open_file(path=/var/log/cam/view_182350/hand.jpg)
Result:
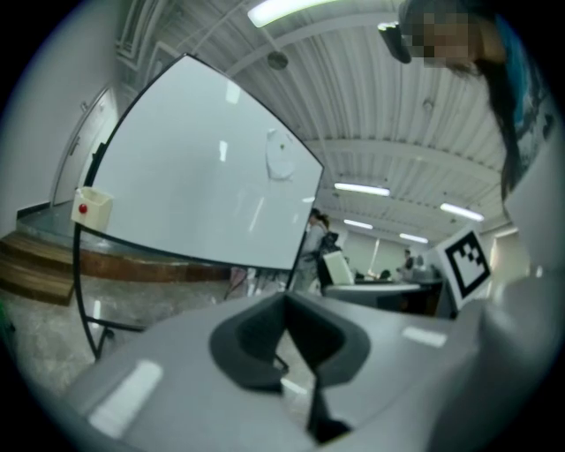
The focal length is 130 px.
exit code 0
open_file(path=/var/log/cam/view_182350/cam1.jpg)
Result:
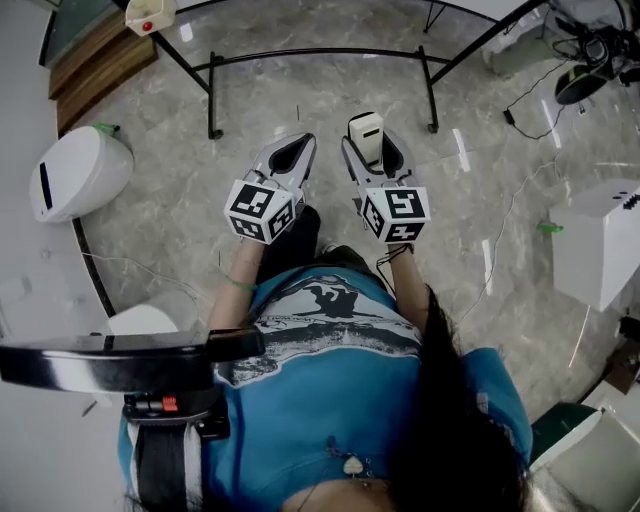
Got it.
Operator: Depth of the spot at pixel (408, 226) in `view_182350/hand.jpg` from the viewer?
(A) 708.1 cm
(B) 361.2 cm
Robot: (B)
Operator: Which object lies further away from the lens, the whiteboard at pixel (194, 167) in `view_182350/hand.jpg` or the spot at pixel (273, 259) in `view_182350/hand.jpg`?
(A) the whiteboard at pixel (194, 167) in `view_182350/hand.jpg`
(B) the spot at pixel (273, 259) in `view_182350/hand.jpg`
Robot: (B)
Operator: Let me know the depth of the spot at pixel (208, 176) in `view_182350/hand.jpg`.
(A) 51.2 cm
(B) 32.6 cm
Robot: (A)
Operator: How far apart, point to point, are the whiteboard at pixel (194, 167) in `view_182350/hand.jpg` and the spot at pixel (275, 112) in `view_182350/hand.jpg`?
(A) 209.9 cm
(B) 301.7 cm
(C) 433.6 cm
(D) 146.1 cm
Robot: (A)
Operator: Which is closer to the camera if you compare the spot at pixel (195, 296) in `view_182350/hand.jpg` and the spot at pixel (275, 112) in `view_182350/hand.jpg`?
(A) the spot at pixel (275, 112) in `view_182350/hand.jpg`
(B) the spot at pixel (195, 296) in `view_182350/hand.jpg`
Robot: (B)
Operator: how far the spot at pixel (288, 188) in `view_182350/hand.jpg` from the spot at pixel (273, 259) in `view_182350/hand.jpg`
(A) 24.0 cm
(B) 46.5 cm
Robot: (B)
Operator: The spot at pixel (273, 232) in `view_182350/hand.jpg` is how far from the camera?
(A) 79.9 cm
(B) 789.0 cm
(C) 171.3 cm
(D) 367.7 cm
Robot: (A)
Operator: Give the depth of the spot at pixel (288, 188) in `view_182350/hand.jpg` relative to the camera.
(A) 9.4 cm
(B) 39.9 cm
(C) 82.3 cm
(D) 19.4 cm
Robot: (C)
